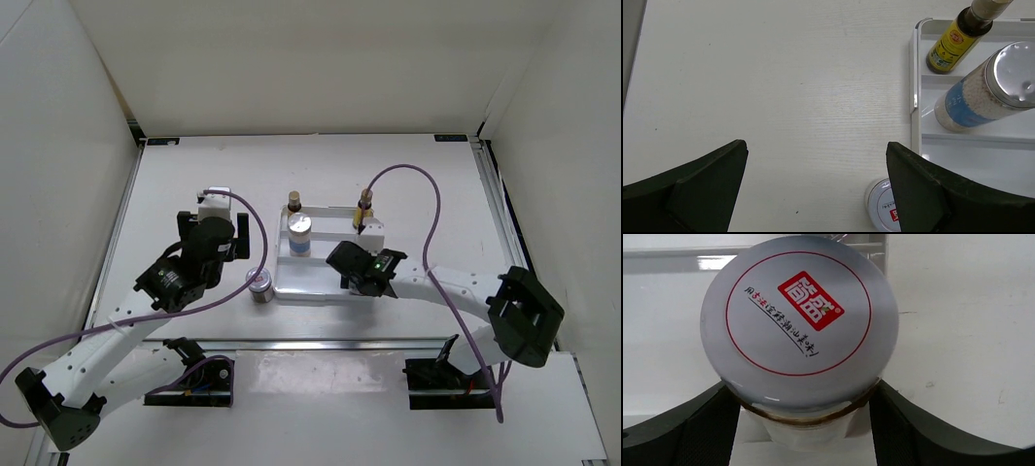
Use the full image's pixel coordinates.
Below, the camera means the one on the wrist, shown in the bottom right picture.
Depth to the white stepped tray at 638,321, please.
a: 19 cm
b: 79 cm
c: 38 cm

a

